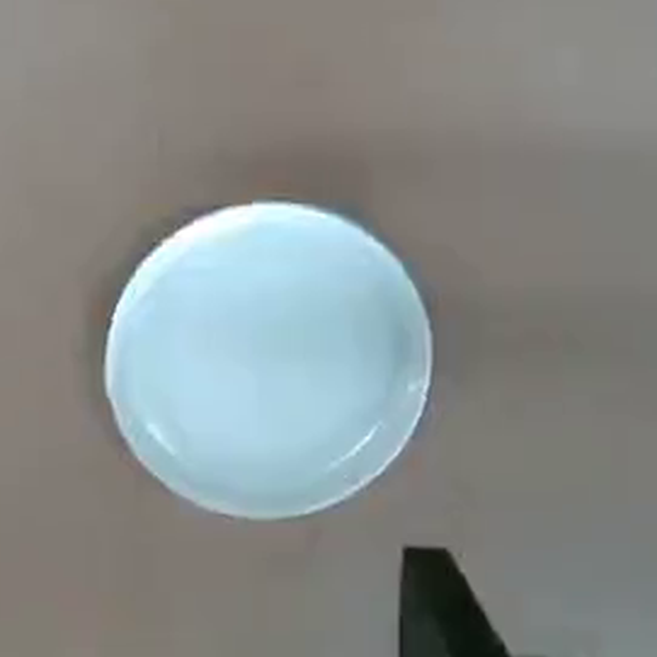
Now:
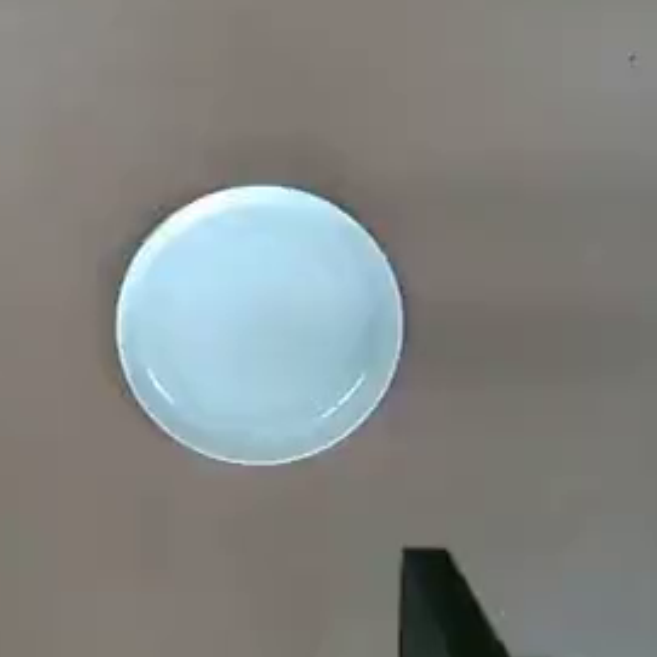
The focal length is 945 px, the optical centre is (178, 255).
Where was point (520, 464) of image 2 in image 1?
[553, 517]
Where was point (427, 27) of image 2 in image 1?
[469, 26]
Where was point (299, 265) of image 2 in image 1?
[315, 294]
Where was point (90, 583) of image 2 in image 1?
[70, 643]
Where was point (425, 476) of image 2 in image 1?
[448, 529]
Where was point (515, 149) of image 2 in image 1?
[562, 166]
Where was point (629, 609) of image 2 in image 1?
out of view
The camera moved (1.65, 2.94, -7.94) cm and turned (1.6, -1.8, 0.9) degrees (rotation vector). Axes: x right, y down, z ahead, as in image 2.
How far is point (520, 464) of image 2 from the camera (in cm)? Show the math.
In image 1: (553, 517)
Lens distortion: small
Without the rotation = (553, 517) rotated by (-1.6, 1.8, -0.9) degrees = (595, 543)
Disparity in y = 543 - 464 = 79 px
Pixels from centre = 543 - 255 = 288 px
Depth = (focal length × move down - pixels from centre × move ahead) / disparity = (945 × 2.94 - 288 × (-7.94)) / 79 = (2778.3 - (-2286.72)) / 79 = 5065.02 / 79 = 64.1 cm
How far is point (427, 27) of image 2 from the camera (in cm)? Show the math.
In image 1: (469, 26)
Lens distortion: small
Without the rotation = (469, 26) rotated by (-1.6, 1.8, -0.9) degrees = (496, 47)
Disparity in x = 496 - 427 = 69 px
Pixels from centre = 496 - 178 = 318 px
Depth = (focal length × move right - pixels from centre × move ahead) / disparity = (945 × 1.65 - 318 × (-7.94)) / 69 = (1559.25 - (-2524.92)) / 69 = 4084.17 / 69 = 59.2 cm
